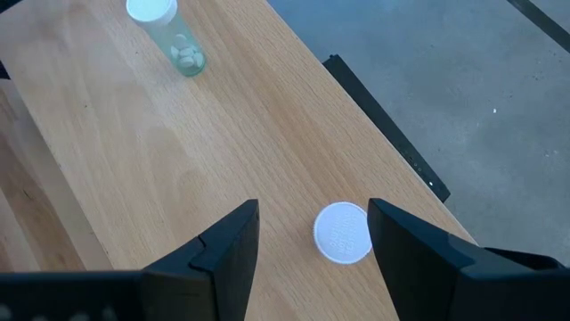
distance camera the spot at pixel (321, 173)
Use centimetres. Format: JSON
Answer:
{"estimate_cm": 19.6}
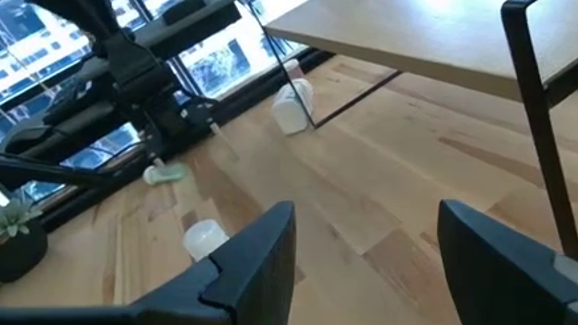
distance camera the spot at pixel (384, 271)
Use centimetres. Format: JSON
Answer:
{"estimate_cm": 32.0}
